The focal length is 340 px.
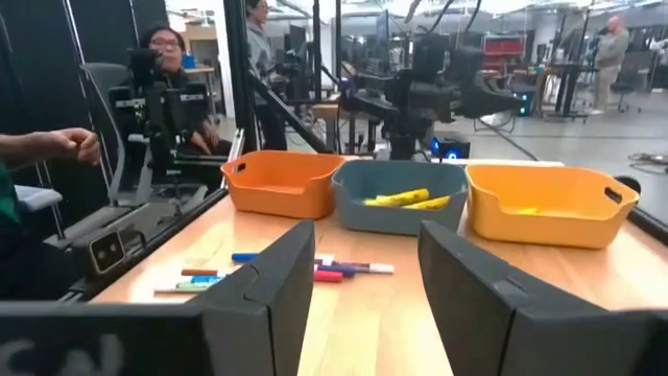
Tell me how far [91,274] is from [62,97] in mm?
2068

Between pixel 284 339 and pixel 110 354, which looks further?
pixel 284 339

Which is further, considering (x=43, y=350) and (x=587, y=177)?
(x=587, y=177)

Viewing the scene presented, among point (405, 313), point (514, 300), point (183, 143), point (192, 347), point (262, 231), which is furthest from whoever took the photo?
point (183, 143)

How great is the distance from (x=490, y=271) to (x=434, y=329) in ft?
0.973

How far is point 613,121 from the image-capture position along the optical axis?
12.356ft

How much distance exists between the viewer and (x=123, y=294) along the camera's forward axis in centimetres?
40.3

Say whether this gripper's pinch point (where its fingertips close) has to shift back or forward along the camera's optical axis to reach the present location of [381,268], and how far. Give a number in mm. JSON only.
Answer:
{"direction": "forward", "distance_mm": 319}

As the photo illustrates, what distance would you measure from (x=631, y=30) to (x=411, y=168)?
434.7 cm

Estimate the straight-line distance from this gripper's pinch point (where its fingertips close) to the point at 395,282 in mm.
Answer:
319

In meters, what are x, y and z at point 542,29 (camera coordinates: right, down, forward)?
(2.182, -1.673, 3.538)

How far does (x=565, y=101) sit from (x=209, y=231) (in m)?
4.288

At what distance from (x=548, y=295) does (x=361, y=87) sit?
0.836m

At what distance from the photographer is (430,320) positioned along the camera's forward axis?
34.6 centimetres

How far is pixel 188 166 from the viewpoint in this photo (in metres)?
0.953

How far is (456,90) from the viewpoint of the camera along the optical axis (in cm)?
57.2

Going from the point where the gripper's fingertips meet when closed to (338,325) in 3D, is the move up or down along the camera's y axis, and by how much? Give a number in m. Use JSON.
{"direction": "down", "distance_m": 0.120}

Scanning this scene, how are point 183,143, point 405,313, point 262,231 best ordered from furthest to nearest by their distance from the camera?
point 183,143, point 262,231, point 405,313

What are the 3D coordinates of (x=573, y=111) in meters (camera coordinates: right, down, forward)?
(2.624, -0.852, 3.697)

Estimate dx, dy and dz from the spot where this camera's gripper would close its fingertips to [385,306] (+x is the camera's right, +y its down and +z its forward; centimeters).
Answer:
(4.4, 10.9, 25.9)

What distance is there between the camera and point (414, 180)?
2.031 feet

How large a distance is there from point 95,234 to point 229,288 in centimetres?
45.0

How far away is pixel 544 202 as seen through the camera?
0.590 m

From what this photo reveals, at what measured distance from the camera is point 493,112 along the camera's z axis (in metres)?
0.565

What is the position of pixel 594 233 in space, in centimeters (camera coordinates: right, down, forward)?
(35.2, 6.1, 45.6)

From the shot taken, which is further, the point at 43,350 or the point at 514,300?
the point at 514,300

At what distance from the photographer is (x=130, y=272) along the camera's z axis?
17.49 inches
